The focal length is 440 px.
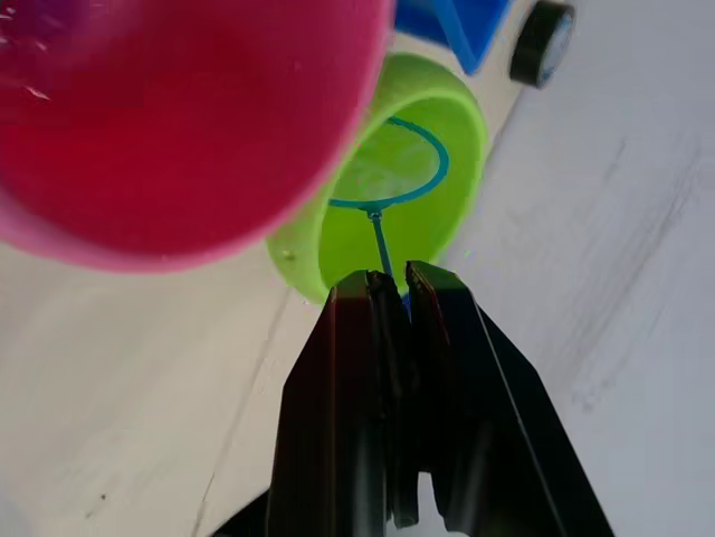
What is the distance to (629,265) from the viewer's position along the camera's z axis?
0.590 meters

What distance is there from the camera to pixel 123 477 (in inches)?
11.72

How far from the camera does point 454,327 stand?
67mm

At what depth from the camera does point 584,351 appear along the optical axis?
619 mm

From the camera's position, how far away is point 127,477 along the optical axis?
301 mm

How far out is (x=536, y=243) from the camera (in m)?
0.642

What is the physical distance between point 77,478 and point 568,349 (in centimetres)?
60.2

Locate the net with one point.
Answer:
(389, 167)

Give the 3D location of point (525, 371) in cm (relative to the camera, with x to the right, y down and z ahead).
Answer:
(2.5, 1.6, 6.6)

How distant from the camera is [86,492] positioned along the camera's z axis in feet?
0.900

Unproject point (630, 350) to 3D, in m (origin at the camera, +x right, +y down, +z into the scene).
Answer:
(0.373, 0.117, 0.591)

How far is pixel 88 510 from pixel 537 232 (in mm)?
605

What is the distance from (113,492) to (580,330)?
1.933ft

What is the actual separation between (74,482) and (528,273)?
1.933ft

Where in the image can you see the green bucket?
[454, 134]

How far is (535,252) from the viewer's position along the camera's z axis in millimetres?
643
